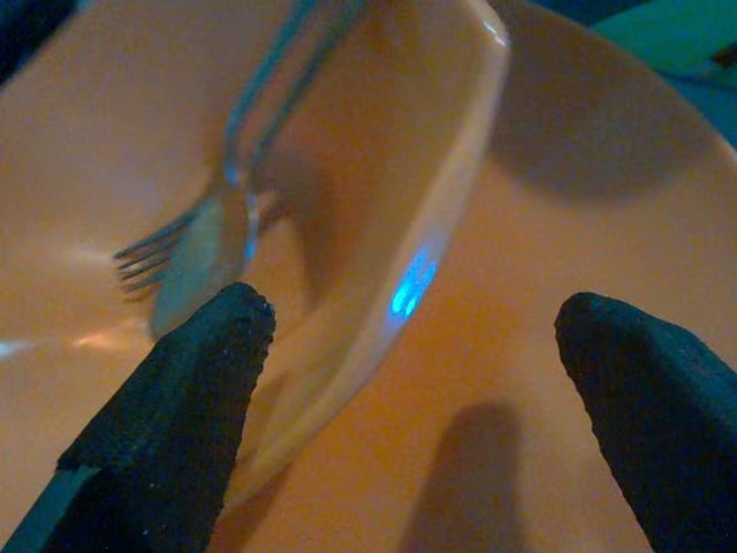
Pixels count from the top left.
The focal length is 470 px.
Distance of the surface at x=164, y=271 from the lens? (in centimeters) 16.5 centimeters, roughly.
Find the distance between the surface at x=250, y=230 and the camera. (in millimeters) Roughly 164 millimeters.
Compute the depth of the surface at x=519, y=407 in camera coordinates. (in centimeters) I'd say 11.4 centimeters.
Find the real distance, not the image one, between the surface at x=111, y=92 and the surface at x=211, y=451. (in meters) Around 0.151 meters.
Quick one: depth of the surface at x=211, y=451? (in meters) Looks like 0.073 meters.
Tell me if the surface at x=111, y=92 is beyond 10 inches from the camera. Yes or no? No
